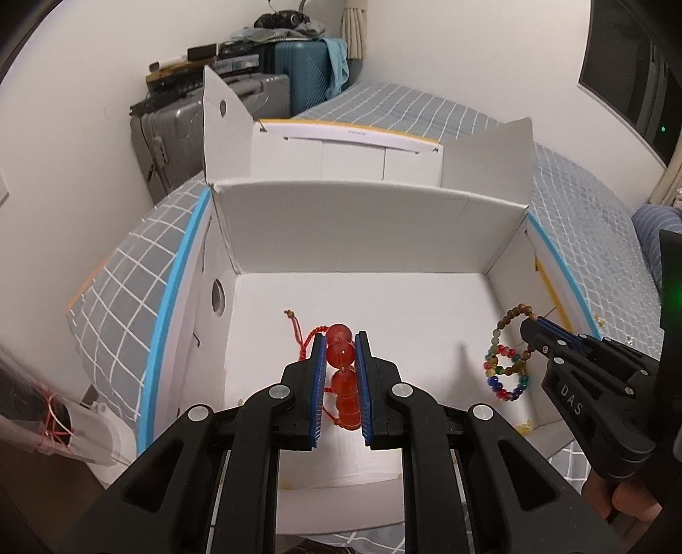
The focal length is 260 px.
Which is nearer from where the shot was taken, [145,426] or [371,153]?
[145,426]

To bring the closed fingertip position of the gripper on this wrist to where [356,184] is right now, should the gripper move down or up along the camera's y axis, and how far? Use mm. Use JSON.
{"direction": "up", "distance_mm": 113}

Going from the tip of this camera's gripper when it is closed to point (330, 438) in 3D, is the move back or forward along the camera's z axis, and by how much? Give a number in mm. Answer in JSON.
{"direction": "forward", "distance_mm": 60}

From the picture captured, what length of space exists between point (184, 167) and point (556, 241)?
84.7cm

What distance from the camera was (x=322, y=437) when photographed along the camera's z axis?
190 millimetres

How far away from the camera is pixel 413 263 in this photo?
11.53 inches

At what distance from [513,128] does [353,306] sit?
307mm

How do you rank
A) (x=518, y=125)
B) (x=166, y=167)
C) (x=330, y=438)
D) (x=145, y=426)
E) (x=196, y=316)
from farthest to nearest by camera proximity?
(x=166, y=167) → (x=518, y=125) → (x=330, y=438) → (x=196, y=316) → (x=145, y=426)

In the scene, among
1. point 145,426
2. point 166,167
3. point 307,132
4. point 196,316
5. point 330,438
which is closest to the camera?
point 145,426

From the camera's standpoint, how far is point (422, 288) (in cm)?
29.5

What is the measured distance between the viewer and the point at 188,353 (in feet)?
0.486

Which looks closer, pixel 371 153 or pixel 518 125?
pixel 518 125

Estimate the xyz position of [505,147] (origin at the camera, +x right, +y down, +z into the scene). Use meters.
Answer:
(0.218, -0.174, 0.261)

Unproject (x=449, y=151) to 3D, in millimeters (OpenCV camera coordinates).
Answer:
(200, -232, 402)

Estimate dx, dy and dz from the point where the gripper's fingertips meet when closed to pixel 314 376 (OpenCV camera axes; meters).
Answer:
(-0.009, 0.000, -0.041)

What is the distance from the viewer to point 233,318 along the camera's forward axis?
248mm

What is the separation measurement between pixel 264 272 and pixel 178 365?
165 millimetres

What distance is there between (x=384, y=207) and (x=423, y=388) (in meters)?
0.172

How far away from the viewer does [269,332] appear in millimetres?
244

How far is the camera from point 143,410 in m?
0.089

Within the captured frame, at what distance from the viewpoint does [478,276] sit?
0.318 meters

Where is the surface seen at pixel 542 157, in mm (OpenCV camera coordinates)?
(812, -490, 722)

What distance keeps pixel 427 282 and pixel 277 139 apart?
1.042ft

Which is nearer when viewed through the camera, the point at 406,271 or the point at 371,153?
the point at 406,271

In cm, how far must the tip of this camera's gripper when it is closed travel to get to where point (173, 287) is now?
10.1

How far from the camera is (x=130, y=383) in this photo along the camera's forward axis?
0.626 ft

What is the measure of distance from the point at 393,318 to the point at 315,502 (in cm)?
19.6
